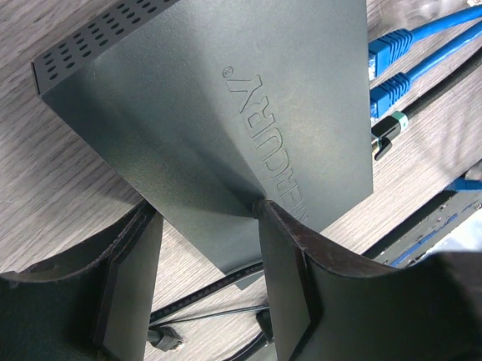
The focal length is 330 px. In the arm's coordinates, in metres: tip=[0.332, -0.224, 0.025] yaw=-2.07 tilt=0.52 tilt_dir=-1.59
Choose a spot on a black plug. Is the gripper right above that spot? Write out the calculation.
Black plug: pixel (386, 128)
Going straight down, the gripper lands at: (208, 202)
Offset right in the picture ≈ 0.106 m
Offset up in the picture ≈ 0.014 m
Picture right, in the arm's axes = (cos(yaw), sin(yaw)) = (cos(-2.07), sin(-2.07)) = (-0.479, -0.878)
Picture up, in the arm's axes = (-sin(yaw), cos(yaw)) = (0.878, -0.479)
Move = offset right · picture right + offset up · picture up = 0.106 · (-0.479, -0.878) + 0.014 · (0.878, -0.479) = (-0.038, -0.100) m
Goal = tip + move = (0.332, -0.224) + (-0.038, -0.100) = (0.294, -0.324) m
Length of the move = √((-0.038)² + (-0.100)²) = 0.107 m
Lined up (within 0.02 m)? 0.107 ≥ 0.02, so no
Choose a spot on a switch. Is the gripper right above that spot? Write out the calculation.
Switch: pixel (223, 69)
Going straight down, the gripper lands at: (208, 202)
Offset right in the picture ≈ 0.000 m
Offset up in the picture ≈ 0.067 m
Picture right, in the arm's axes = (cos(yaw), sin(yaw)) = (cos(-2.07), sin(-2.07)) = (-0.479, -0.878)
Picture up, in the arm's axes = (-sin(yaw), cos(yaw)) = (0.878, -0.479)
Move = offset right · picture right + offset up · picture up = 0.000 · (-0.479, -0.878) + 0.067 · (0.878, -0.479) = (0.059, -0.032) m
Goal = tip + move = (0.332, -0.224) + (0.059, -0.032) = (0.391, -0.256) m
Length of the move = √(0.059² + (-0.032)²) = 0.067 m
Lined up (within 0.02 m)? 0.067 ≥ 0.02, so no
